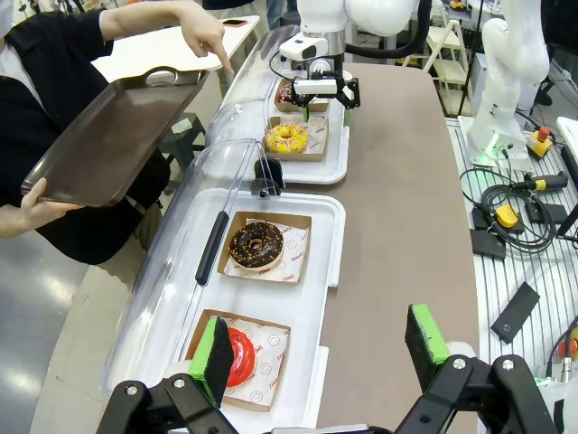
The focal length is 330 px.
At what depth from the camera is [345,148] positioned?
685 millimetres

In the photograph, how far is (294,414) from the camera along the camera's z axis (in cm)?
40.5

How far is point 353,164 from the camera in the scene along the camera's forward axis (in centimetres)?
68.8

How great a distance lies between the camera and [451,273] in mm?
518

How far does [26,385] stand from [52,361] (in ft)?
0.887

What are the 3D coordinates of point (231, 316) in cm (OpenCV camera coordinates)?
(-8.9, 14.8, 49.4)

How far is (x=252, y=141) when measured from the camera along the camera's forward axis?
1.633 feet

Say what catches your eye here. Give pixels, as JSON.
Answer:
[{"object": "red donut", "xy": [239, 355]}]

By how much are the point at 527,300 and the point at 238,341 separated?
24.57 inches

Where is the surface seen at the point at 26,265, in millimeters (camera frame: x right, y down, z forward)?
(-1795, 302, 1723)

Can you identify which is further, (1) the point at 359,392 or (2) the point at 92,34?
(2) the point at 92,34

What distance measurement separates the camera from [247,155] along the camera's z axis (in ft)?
1.617

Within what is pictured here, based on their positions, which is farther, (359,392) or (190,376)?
(359,392)

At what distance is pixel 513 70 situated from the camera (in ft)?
2.013

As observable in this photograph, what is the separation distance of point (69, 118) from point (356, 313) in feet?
2.118

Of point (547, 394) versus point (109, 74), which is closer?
point (547, 394)

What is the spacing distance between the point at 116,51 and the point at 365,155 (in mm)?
1469

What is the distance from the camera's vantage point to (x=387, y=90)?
849mm
